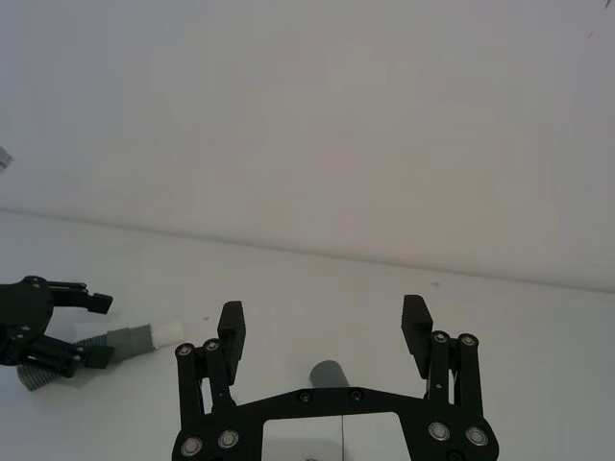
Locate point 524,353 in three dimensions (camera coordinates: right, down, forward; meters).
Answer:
(0.206, 0.119, 0.359)

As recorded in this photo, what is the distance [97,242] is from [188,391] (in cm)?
49.4

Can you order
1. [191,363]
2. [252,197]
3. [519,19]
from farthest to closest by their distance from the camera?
[252,197] > [519,19] > [191,363]

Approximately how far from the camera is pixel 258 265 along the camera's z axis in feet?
1.63

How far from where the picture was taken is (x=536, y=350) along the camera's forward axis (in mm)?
365

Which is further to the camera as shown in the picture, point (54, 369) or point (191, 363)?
point (54, 369)

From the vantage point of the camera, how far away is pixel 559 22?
1.231ft

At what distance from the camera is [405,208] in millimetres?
498

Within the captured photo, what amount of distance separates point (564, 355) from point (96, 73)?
63.6cm

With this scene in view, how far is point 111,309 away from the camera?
1.318 ft

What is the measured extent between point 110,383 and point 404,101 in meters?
0.41

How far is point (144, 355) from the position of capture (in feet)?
1.12

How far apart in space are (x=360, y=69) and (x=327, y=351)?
30.9 cm

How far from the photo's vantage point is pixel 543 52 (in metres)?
0.39

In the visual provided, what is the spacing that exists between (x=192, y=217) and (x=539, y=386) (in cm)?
47.9

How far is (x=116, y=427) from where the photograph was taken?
0.897 feet

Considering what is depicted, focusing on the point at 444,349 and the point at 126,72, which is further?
the point at 126,72

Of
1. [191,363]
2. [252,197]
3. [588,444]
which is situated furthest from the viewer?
[252,197]

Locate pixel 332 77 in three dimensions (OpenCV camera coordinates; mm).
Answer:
(27, -178, 438)

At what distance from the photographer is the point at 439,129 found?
1.451ft

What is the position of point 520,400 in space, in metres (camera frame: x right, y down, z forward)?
(0.175, 0.141, 0.309)

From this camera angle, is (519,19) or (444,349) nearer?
(444,349)

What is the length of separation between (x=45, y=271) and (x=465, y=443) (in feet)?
1.71
